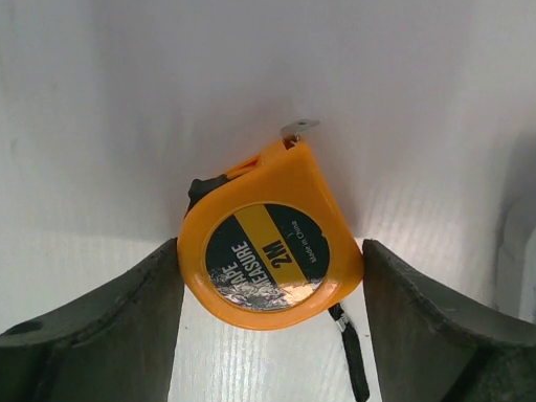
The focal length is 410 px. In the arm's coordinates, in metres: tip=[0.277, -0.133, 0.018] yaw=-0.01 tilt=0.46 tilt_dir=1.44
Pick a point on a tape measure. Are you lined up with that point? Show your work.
Tape measure: at (269, 253)
Going straight down, the gripper lands at: (274, 250)
Gap right in the image ≈ -0.003 m
Gap up in the image ≈ 0.008 m
Image right, in the arm's axes = (cos(yaw), sin(yaw)) = (cos(-0.01), sin(-0.01)) = (1.000, -0.010)
Image up, in the arm's axes = (-sin(yaw), cos(yaw)) = (0.010, 1.000)
Move = gap right × image right + gap up × image up = -0.003 × (1.000, -0.010) + 0.008 × (0.010, 1.000) = (-0.003, 0.008) m
New position = tip + move = (0.277, -0.133) + (-0.003, 0.008) = (0.274, -0.125) m
Length of the move = √((-0.003)² + 0.008²) = 0.009 m
Lined up (within 0.02 m)? 0.009 < 0.02, so yes
